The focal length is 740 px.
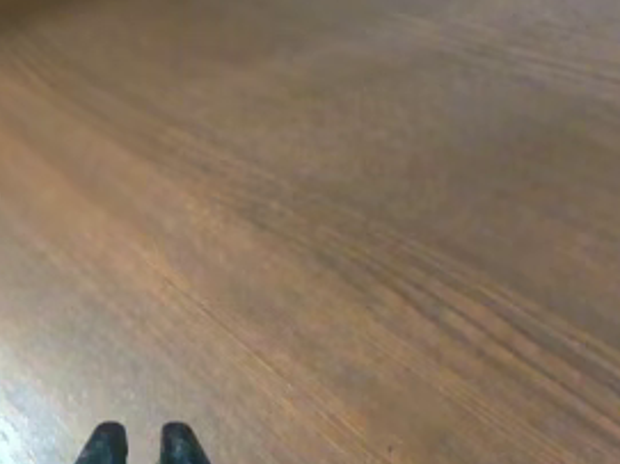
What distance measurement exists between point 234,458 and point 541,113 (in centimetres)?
26.2

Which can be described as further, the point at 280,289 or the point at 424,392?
the point at 280,289

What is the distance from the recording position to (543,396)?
0.369 m

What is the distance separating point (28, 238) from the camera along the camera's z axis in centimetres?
52.6

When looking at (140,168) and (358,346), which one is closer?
(358,346)

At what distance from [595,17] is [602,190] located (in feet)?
0.443

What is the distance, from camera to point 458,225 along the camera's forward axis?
1.424 ft

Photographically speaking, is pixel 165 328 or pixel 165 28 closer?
pixel 165 328

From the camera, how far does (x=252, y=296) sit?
17.38 inches

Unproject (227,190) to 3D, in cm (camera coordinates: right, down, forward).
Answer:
(-5.6, -2.8, 49.8)

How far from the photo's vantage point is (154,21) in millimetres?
642

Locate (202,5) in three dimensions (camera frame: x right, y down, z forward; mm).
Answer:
(-93, -196, 634)

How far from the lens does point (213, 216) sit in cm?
48.7

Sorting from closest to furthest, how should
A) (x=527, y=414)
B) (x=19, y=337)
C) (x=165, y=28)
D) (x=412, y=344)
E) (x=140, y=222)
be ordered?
1. (x=527, y=414)
2. (x=412, y=344)
3. (x=19, y=337)
4. (x=140, y=222)
5. (x=165, y=28)

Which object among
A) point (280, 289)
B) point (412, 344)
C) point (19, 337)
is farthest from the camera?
point (19, 337)

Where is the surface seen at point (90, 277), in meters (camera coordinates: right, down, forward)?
(-0.147, 0.031, 0.484)

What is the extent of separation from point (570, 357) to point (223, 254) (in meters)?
0.198

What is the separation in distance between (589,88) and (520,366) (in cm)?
18.1

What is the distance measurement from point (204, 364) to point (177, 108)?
0.742 feet

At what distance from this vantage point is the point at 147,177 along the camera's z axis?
1.731 feet

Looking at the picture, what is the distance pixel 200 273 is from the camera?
0.462 metres

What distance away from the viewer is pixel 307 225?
46.3cm
